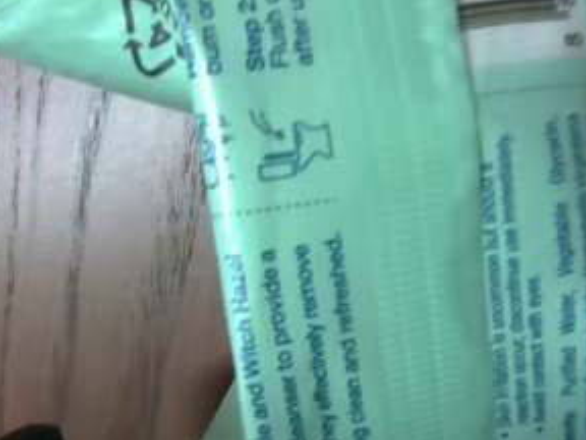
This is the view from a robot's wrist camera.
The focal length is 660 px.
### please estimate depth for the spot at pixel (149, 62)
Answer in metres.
0.08 m.

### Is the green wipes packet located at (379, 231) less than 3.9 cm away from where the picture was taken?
No.

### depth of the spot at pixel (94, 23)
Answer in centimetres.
8 cm.

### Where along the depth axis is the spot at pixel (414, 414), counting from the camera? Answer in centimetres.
7 cm.

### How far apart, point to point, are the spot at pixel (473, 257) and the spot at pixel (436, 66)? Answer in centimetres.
2 cm.

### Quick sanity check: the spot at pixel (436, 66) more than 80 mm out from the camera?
No.

